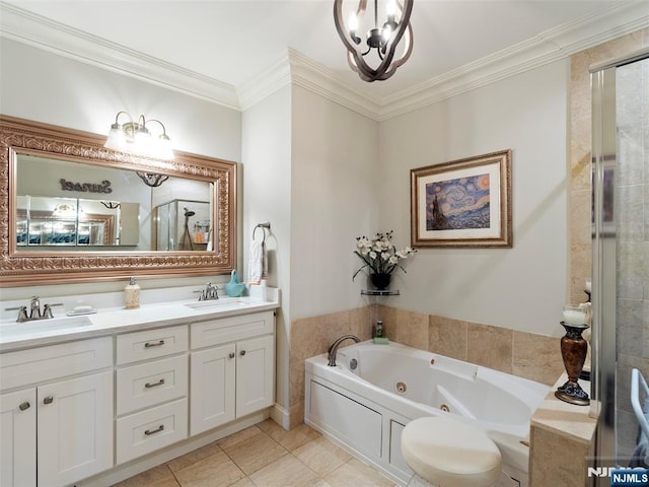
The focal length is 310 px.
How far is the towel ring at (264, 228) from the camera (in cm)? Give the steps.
Endpoints: (252, 231), (270, 231)
Real size: about 15.3 cm
Size in the image = 270 - 252 = 18 px
Depth = focal length * real size / size in the image = 310 * 15.3 / 18 = 263.5 cm
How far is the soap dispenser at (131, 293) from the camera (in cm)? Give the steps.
Endpoints: (132, 276), (131, 309)
Real size: about 23.0 cm
Size in the image = sqrt((132 - 131)^2 + (309 - 276)^2) = 33 px
Depth = focal length * real size / size in the image = 310 * 23.0 / 33 = 216.1 cm
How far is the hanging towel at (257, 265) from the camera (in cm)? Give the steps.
Endpoints: (258, 241), (256, 284)
Real size: about 34.0 cm
Size in the image = sqrt((258 - 256)^2 + (284 - 241)^2) = 43 px
Depth = focal length * real size / size in the image = 310 * 34.0 / 43 = 245.1 cm
